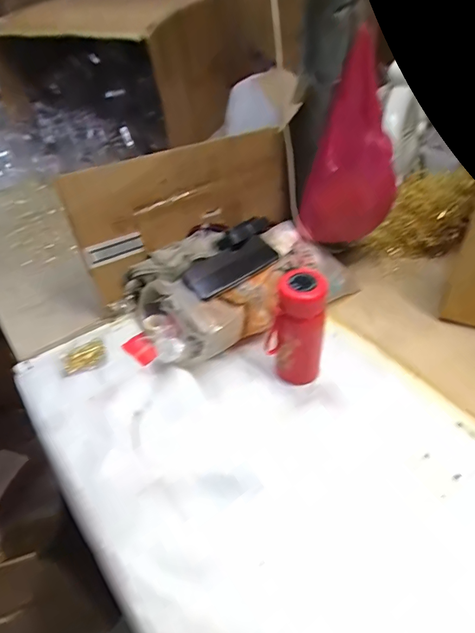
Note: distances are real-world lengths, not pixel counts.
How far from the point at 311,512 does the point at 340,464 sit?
0.080 m

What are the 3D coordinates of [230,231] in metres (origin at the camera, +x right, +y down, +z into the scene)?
(-0.014, -0.159, 0.807)

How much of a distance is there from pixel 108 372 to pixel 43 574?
0.425 metres

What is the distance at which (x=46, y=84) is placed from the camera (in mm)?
1356

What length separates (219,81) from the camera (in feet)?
4.779

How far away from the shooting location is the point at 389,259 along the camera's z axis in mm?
922

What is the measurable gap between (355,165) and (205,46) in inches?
34.82

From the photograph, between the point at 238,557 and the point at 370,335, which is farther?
the point at 370,335

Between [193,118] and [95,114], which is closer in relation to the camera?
[95,114]

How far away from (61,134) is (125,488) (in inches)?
46.54

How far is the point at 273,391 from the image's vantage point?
67.1 centimetres

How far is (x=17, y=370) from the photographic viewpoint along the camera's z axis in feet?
2.360

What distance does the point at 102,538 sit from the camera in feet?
1.716

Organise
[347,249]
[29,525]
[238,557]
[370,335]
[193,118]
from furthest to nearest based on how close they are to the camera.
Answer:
[193,118], [29,525], [347,249], [370,335], [238,557]

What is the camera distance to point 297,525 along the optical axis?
23.78 inches

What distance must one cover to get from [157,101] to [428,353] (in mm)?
1041

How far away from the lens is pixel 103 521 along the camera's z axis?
53.6 centimetres

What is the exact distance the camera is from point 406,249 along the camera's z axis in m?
0.910

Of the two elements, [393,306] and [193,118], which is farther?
[193,118]

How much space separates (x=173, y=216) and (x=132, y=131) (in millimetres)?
708

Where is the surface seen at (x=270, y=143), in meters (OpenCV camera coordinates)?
(0.060, -0.315, 0.792)

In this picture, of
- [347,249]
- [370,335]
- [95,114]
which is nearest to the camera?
[370,335]

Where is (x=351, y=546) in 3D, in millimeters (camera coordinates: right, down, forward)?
(155, 313, 592)
